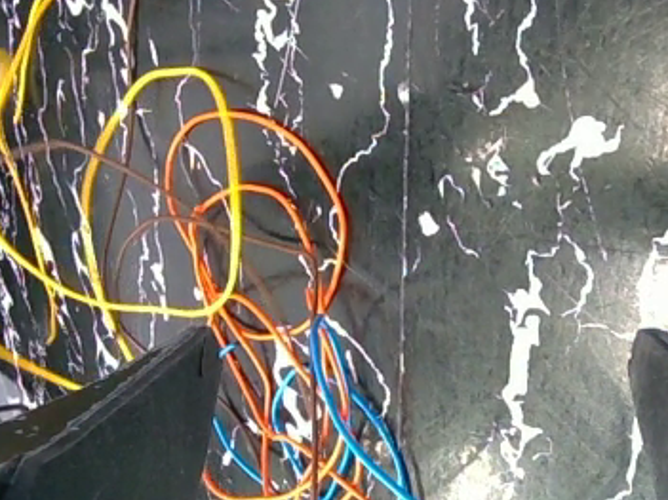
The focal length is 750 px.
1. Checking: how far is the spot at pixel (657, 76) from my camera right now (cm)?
14.4 cm
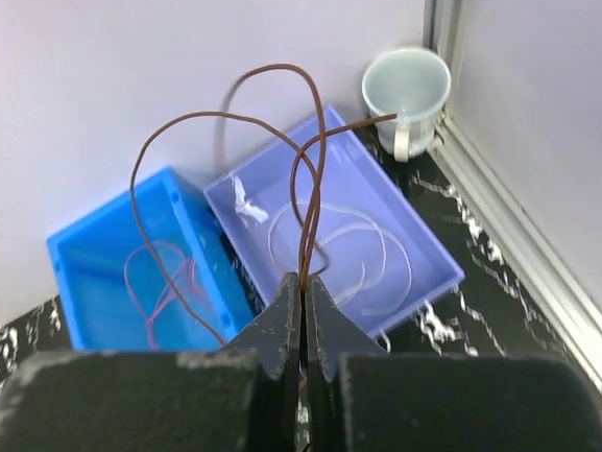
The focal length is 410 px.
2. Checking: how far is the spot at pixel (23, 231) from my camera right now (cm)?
40.4 cm
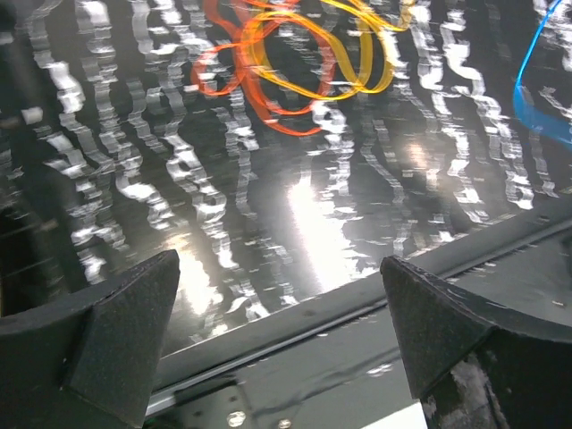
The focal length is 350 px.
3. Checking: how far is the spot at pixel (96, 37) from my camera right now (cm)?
35.7 cm
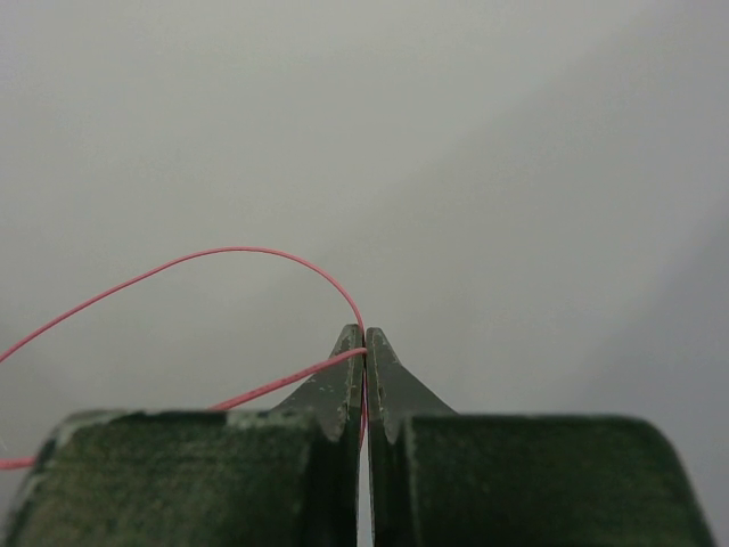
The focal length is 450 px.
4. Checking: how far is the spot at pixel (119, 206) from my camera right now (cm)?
44.1 cm
